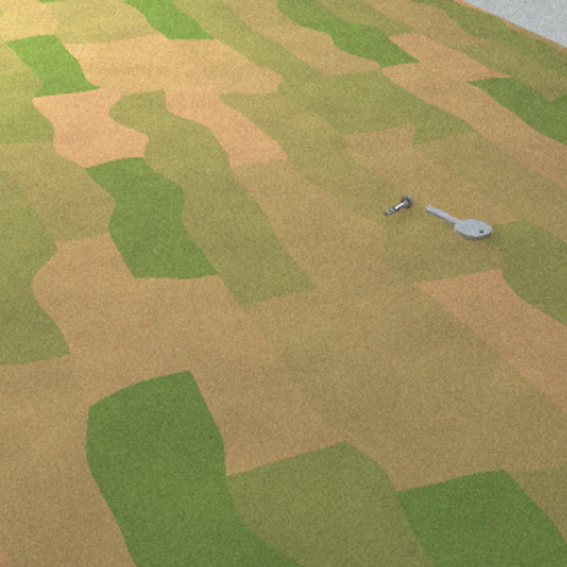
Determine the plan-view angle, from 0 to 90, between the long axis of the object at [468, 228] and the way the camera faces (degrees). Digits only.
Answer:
39
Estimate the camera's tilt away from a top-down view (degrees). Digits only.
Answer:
59
